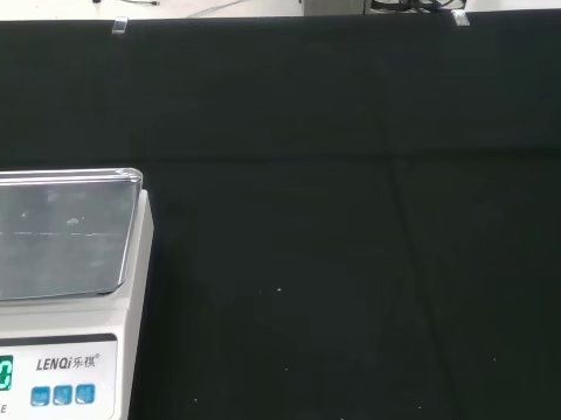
Give a pixel on a black cloth, and its distance along the optical axis in centimeters. <366, 254>, 68.6 cm
